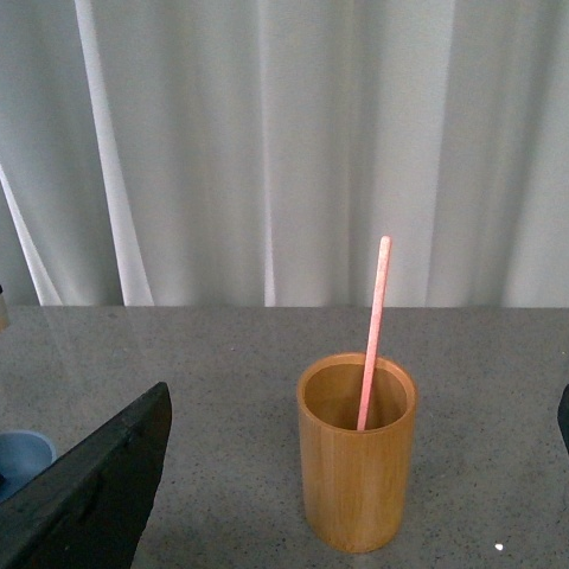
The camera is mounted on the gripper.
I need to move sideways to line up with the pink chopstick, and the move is 0.038 m to the right.
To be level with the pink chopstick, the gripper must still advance 0.227 m.
